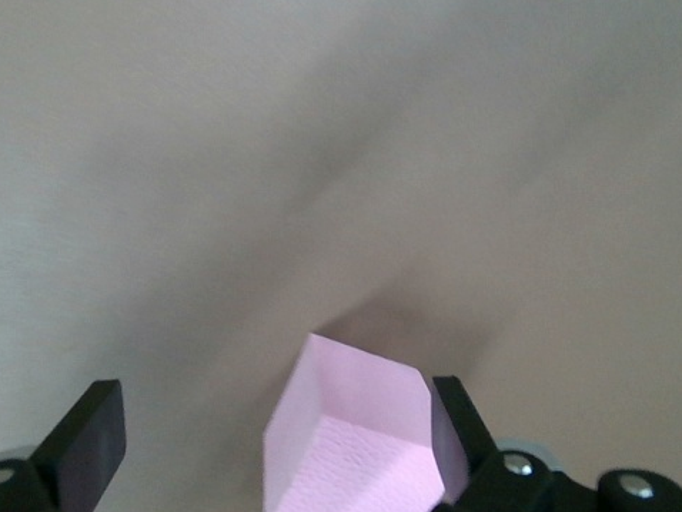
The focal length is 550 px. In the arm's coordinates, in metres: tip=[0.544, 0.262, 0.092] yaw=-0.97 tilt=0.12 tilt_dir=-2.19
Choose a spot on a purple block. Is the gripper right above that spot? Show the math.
Purple block: at (348, 434)
Spot straight below the gripper: (282, 274)
Offset right in the picture ≈ 0.024 m
Offset up in the picture ≈ -0.041 m
Picture right, in the arm's axes = (cos(yaw), sin(yaw)) = (cos(-0.97), sin(-0.97)) = (0.565, -0.825)
Picture up, in the arm's axes = (-sin(yaw), cos(yaw)) = (0.825, 0.565)
Move = offset right × picture right + offset up × picture up = 0.024 × (0.565, -0.825) + (-0.041) × (0.825, 0.565) = (-0.020, -0.043) m
Goal = tip + move = (0.544, 0.262) + (-0.020, -0.043) = (0.524, 0.219) m
Length of the move = √((-0.020)² + (-0.043)²) = 0.047 m
Lined up (within 0.02 m)? 0.047 ≥ 0.02, so no
